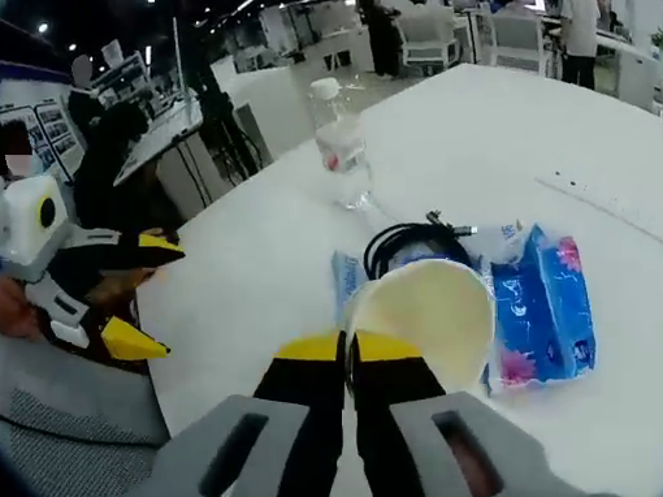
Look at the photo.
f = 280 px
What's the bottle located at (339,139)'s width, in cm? ~5.7 cm
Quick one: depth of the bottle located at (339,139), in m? ~0.312 m
